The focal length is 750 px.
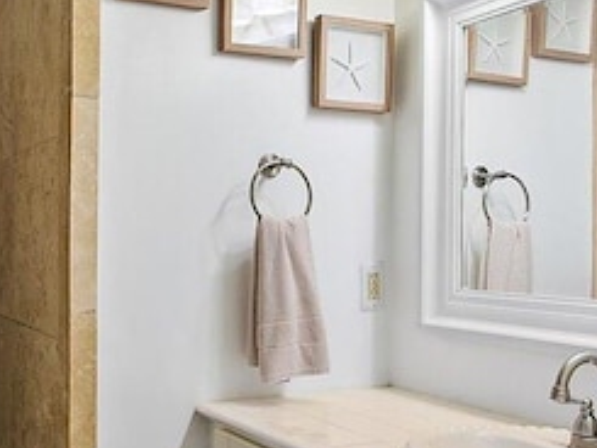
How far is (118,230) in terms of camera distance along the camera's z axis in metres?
1.69

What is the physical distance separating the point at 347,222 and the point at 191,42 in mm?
635

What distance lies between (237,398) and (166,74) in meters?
0.81

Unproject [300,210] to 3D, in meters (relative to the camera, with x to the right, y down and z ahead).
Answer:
(0.00, -0.03, 1.99)

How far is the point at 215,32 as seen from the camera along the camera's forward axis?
1.85 meters

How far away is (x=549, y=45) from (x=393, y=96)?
44cm

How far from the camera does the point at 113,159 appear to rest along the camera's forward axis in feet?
5.55

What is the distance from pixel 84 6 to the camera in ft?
5.36

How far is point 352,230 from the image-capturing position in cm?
208

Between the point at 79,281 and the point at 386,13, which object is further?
the point at 386,13

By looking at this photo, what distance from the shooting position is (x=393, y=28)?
7.02ft

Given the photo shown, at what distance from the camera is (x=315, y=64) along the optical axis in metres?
2.00

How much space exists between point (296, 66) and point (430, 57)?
1.14 feet

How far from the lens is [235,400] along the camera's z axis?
184cm

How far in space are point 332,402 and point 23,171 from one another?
3.34ft

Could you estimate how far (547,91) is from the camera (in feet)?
5.98

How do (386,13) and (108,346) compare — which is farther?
(386,13)

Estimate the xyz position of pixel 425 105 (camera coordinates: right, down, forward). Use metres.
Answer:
(0.31, -0.30, 2.05)

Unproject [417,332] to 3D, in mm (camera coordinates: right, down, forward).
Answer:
(297, 287, 2042)

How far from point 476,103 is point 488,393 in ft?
2.30
